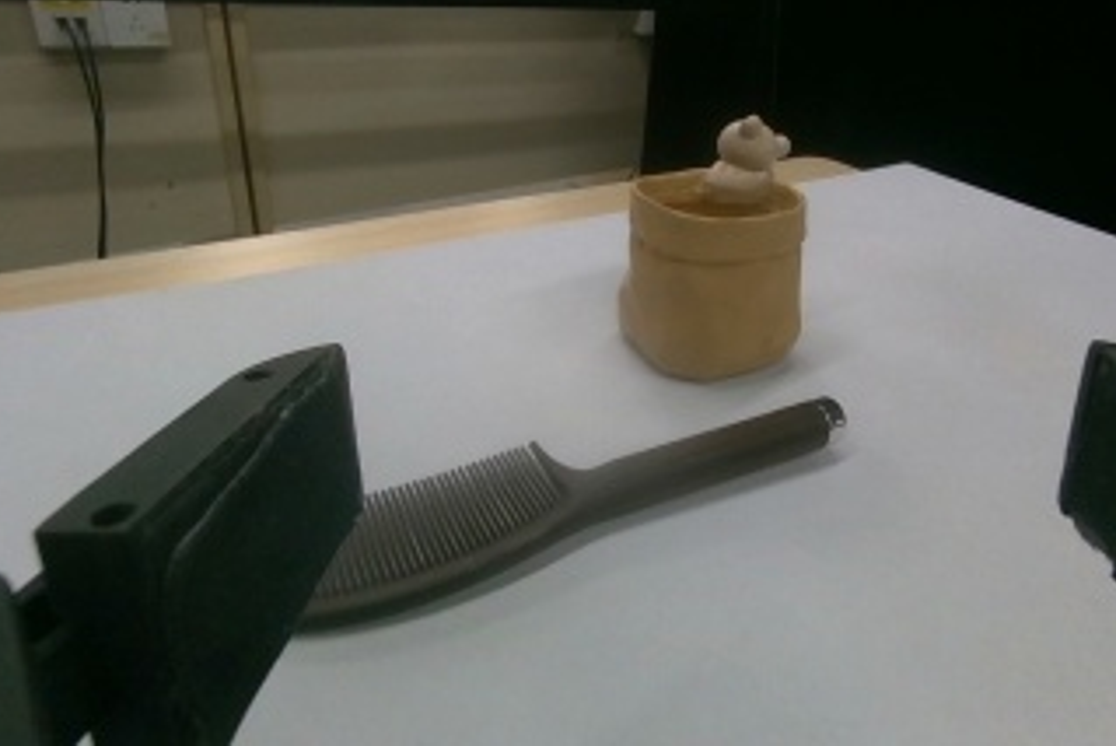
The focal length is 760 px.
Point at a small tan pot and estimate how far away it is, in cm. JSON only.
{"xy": [715, 274], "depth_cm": 31.2}
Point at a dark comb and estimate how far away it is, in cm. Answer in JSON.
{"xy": [589, 492], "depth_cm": 25.2}
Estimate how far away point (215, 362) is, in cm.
31.6
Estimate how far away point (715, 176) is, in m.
0.347
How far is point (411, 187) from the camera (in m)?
1.638
